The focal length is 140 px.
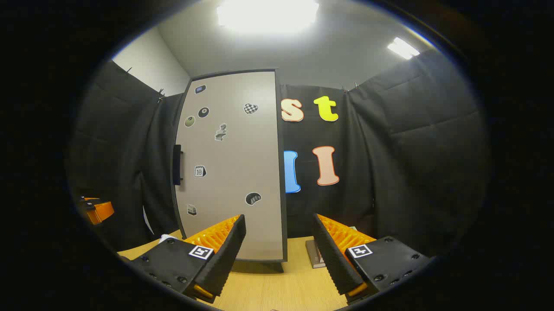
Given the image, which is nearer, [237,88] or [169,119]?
[237,88]

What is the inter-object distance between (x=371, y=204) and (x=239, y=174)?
0.902 metres

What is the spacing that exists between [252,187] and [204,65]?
262.3 centimetres

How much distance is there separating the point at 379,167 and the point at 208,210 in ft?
3.161

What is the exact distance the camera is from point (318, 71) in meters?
1.766

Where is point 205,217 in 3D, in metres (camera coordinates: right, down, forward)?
(-0.234, 0.217, 0.368)

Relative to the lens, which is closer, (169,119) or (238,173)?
(238,173)

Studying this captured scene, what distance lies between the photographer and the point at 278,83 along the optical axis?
1.409 feet

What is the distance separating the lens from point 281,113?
1.356ft

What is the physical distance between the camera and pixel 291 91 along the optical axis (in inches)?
41.22

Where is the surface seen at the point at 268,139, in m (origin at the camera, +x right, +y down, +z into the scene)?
(-0.027, -0.064, 0.404)

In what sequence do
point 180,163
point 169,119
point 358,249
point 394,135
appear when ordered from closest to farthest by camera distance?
1. point 358,249
2. point 180,163
3. point 394,135
4. point 169,119

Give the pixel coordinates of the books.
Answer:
[314, 254]

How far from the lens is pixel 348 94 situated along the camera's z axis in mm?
958

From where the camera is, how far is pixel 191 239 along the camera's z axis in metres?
0.079

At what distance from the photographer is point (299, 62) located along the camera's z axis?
165.6 cm

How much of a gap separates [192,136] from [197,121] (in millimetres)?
63

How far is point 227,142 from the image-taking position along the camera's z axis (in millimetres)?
401
